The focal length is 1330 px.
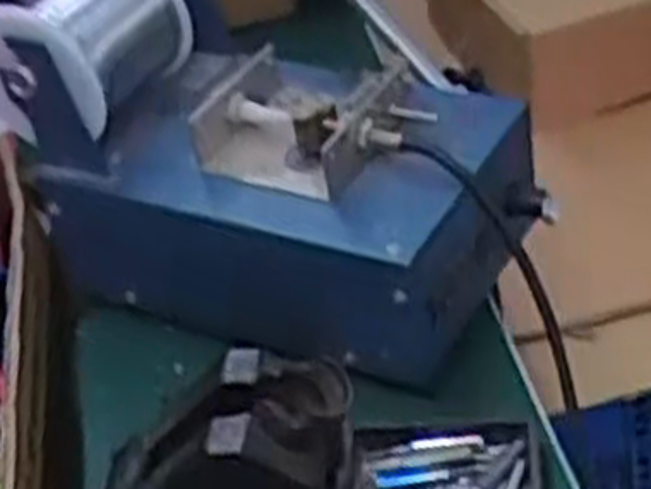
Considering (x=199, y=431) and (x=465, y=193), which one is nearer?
(x=199, y=431)

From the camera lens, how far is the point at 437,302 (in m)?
0.51

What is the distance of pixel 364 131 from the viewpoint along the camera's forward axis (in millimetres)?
516

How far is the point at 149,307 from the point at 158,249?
0.04 m

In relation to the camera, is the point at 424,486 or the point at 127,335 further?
the point at 127,335

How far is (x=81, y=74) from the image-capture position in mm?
521

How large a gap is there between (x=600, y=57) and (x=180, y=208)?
500 millimetres

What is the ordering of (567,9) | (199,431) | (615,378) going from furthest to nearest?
(567,9) > (615,378) > (199,431)

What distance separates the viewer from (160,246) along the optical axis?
1.779 feet

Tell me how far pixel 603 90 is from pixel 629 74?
0.87 inches

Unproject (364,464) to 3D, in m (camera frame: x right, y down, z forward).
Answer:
(0.014, 0.079, 0.484)

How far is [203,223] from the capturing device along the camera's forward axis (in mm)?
519

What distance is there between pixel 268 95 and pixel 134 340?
0.395 ft

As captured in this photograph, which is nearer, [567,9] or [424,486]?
[424,486]

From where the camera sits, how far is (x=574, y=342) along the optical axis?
2.564 feet

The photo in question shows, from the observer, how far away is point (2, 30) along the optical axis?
1.703 feet

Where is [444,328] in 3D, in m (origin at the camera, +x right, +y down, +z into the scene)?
(0.046, 0.033, 0.515)

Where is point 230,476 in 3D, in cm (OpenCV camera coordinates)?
(-3.0, 7.3, 42.3)

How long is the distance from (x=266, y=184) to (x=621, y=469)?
0.49 metres

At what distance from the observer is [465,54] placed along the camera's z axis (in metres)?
1.05

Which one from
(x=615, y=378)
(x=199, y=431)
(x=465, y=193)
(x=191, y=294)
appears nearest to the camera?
(x=199, y=431)

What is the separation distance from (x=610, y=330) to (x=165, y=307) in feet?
1.06

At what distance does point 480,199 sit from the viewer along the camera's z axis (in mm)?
506
